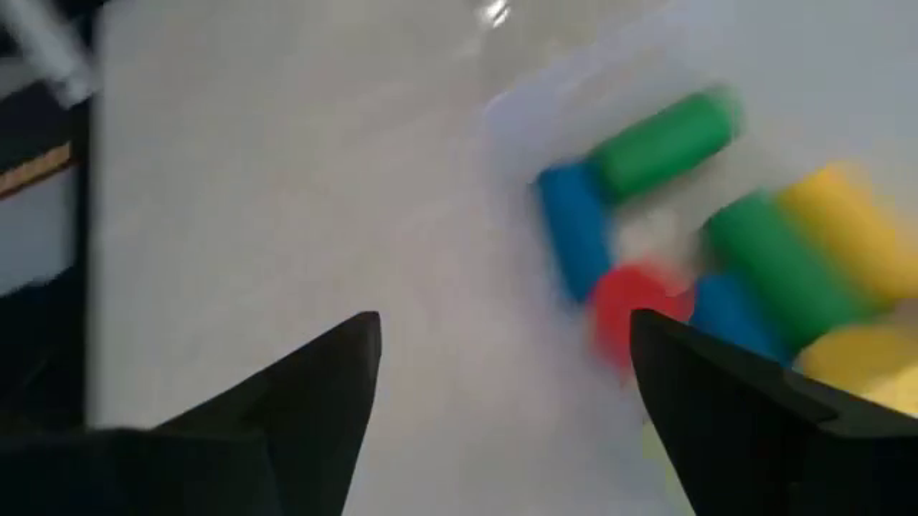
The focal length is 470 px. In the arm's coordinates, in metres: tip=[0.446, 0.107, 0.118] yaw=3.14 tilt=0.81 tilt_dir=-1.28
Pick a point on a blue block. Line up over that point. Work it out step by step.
Blue block: at (578, 221)
Spot straight below the gripper: (553, 396)
Error right in the picture ≈ 0.020 m
Error up in the picture ≈ 0.068 m
Picture right, in the arm's axes = (cos(yaw), sin(yaw)) = (cos(3.14), sin(3.14)) = (-1.000, 0.002)
Picture up, in the arm's axes = (-sin(yaw), cos(yaw)) = (-0.002, -1.000)
Move = error right × picture right + error up × picture up = 0.020 × (-1.000, 0.002) + 0.068 × (-0.002, -1.000) = (-0.020, -0.068) m
Goal = tip + move = (0.446, 0.107) + (-0.020, -0.068) = (0.426, 0.039) m
Distance to move = √((-0.020)² + (-0.068)²) = 0.071 m
Already lined up (within 0.02 m)? 0.071 ≥ 0.02, so no
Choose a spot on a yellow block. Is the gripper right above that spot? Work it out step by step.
Yellow block: at (829, 205)
Spot straight below the gripper: (553, 396)
Error right in the picture ≈ 0.113 m
Error up in the picture ≈ 0.062 m
Picture right, in the arm's axes = (cos(yaw), sin(yaw)) = (cos(3.14), sin(3.14)) = (-1.000, 0.002)
Picture up, in the arm's axes = (-sin(yaw), cos(yaw)) = (-0.002, -1.000)
Move = error right × picture right + error up × picture up = 0.113 × (-1.000, 0.002) + 0.062 × (-0.002, -1.000) = (-0.113, -0.062) m
Goal = tip + move = (0.446, 0.107) + (-0.113, -0.062) = (0.333, 0.045) m
Distance to move = √((-0.113)² + (-0.062)²) = 0.129 m
Lined up (within 0.02 m)? 0.129 ≥ 0.02, so no
